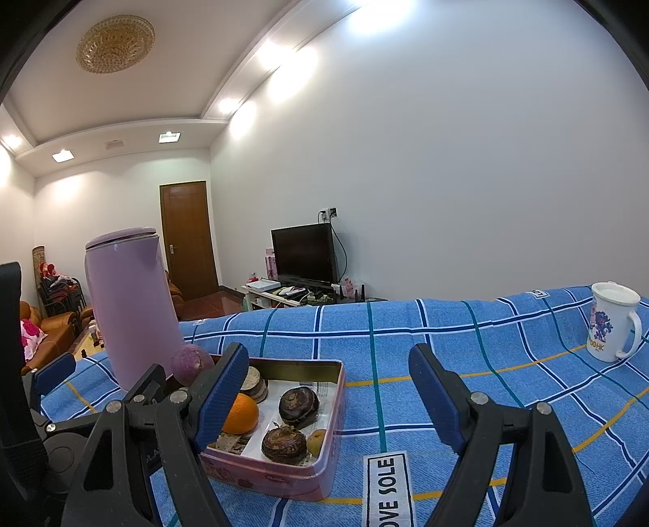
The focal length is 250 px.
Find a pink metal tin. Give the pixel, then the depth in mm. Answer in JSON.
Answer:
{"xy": [308, 480], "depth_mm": 123}

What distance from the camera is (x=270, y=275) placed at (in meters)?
2.551

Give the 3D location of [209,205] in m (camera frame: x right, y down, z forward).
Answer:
(-2.152, -1.341, 4.027)

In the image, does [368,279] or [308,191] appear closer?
[368,279]

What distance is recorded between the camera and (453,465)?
0.140 meters

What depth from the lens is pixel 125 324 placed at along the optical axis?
9.33 inches

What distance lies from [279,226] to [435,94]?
1.876 metres

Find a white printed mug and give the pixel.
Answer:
[612,320]

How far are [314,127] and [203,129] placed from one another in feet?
8.367

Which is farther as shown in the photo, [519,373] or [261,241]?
[261,241]

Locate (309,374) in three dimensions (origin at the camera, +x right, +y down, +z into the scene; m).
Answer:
(-0.021, 0.112, 0.278)

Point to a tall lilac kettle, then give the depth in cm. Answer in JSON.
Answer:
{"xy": [129, 303], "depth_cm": 24.0}

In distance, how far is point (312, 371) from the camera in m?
0.275

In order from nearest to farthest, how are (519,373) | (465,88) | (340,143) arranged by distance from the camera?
1. (519,373)
2. (465,88)
3. (340,143)

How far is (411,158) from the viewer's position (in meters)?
1.285

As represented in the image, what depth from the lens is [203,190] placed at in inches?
154.39

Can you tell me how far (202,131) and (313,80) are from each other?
98.64 inches

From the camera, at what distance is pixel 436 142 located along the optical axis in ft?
3.736

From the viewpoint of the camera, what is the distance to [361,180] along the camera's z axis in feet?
5.219

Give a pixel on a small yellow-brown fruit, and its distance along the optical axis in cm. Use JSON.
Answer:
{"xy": [316, 441], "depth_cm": 17.2}

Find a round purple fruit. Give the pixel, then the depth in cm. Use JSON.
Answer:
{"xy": [191, 363], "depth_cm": 22.1}

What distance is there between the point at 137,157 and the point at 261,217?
2.881 meters
